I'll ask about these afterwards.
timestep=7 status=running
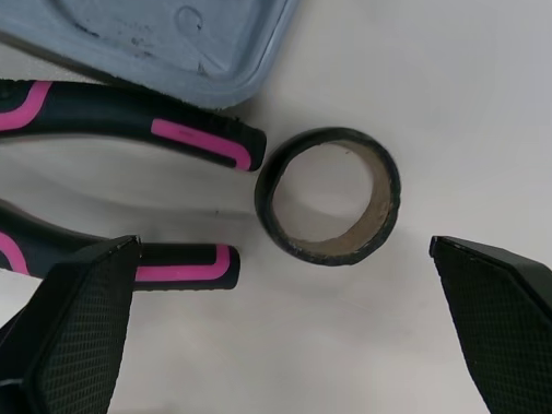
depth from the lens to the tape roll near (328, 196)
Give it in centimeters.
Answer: 13.7
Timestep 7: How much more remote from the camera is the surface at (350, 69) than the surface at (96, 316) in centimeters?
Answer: 5.8
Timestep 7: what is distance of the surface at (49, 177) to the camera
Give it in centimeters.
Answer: 11.5
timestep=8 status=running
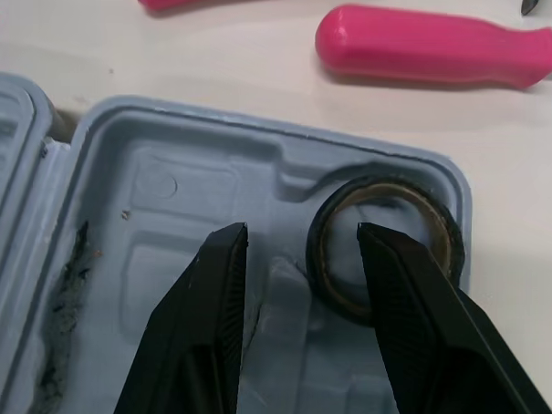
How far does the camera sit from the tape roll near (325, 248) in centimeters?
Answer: 10.9
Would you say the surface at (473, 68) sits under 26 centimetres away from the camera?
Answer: Yes
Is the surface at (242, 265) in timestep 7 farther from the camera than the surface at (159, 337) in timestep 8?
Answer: Yes
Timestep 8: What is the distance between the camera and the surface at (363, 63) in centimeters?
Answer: 12.3
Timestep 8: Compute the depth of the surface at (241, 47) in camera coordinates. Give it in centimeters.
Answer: 13.7
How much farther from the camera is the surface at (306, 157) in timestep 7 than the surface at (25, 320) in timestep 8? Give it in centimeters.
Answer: 4.1
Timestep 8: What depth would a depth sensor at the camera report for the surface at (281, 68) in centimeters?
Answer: 13.7
